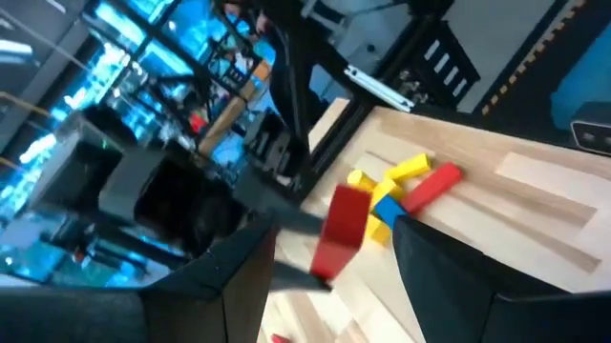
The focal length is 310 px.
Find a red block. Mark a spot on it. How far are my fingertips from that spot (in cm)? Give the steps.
Where the fingertips would meet: at (337, 228), depth ~ 11.0 cm
Red block: at (341, 229), depth ~ 12.4 cm
Forward = object depth - fingertip depth = 12.4 - 11.0 = 1.4 cm
Right of the fingertips ~ 0.3 cm
Down from the fingertips ~ 0.3 cm
Straight-line distance = sqrt(forward**2 + right**2 + down**2) = sqrt(1.4**2 + 0.3**2 + 0.3**2) = 1.5 cm
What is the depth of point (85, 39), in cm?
318.4
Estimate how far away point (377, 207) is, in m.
0.460
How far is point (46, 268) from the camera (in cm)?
395.6
